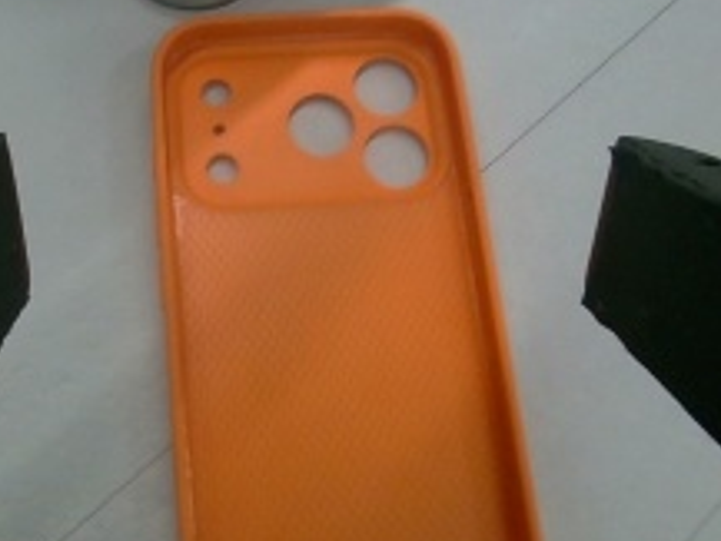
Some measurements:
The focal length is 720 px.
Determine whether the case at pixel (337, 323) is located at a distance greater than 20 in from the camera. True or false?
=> False.
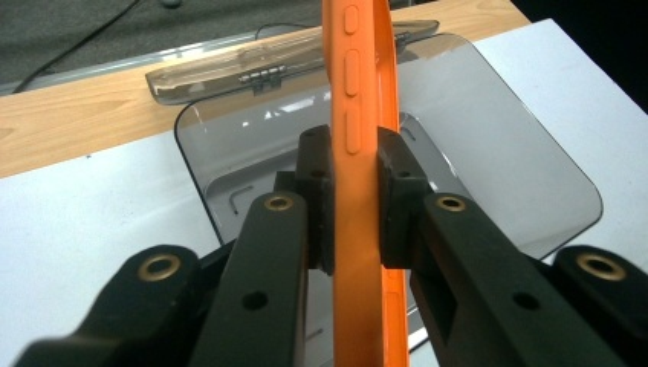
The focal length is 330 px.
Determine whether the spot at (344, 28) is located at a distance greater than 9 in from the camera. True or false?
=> False.
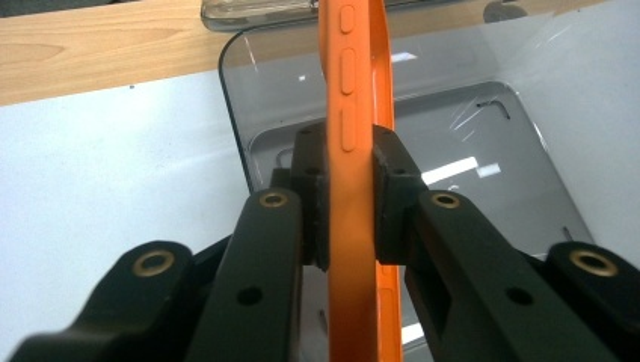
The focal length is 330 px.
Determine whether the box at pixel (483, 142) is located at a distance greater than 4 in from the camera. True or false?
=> True.
